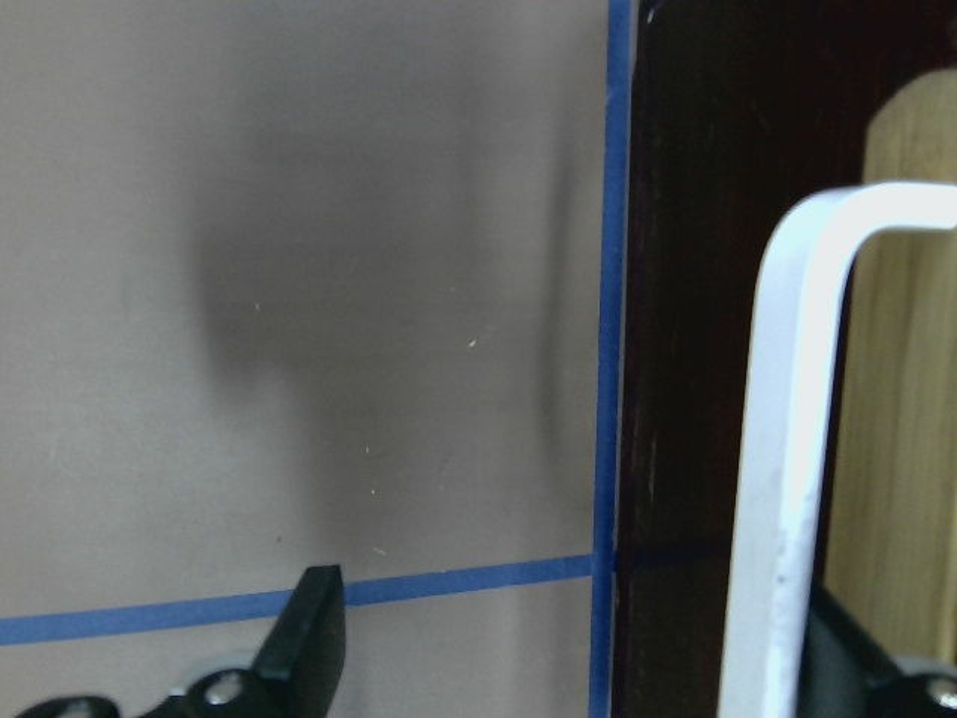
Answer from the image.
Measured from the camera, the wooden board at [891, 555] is 160mm away.
